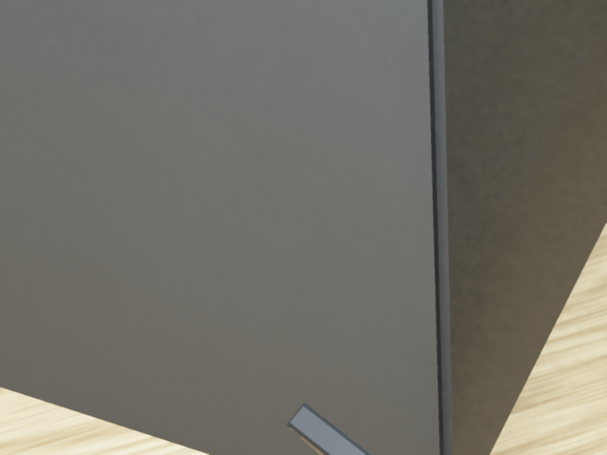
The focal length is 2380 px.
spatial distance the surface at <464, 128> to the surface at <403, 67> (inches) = 1.7
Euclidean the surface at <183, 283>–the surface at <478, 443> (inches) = 5.0
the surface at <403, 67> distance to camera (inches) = 28.0
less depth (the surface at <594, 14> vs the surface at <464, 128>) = surface at <464, 128>
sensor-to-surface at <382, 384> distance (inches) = 32.4
